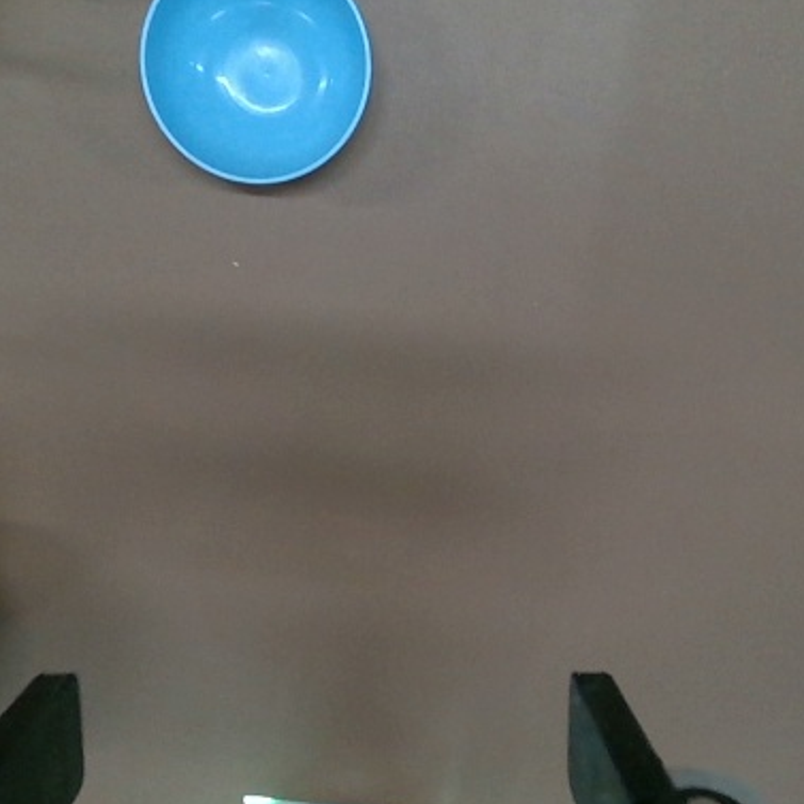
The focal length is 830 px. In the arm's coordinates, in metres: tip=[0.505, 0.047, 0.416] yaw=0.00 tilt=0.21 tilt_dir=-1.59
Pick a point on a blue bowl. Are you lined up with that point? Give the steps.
Blue bowl: pixel (256, 60)
Spot straight below the gripper: (366, 287)
Offset right in the image ≈ -0.065 m
Offset up in the image ≈ 0.146 m
Image right, in the arm's axes = (cos(yaw), sin(yaw)) = (cos(0.00), sin(0.00)) = (1.000, 0.000)
Image up, in the arm's axes = (-sin(yaw), cos(yaw)) = (0.000, 1.000)
Move = offset right × image right + offset up × image up = -0.065 × (1.000, 0.000) + 0.146 × (0.000, 1.000) = (-0.065, 0.146) m
Target = tip + move = (0.505, 0.047) + (-0.065, 0.146) = (0.440, 0.193) m
Length of the move = √((-0.065)² + 0.146²) = 0.160 m
Lined up (within 0.02 m)? 0.160 ≥ 0.02, so no
